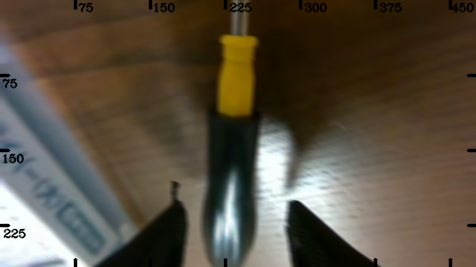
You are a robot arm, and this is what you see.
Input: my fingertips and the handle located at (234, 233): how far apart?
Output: 0.4 in
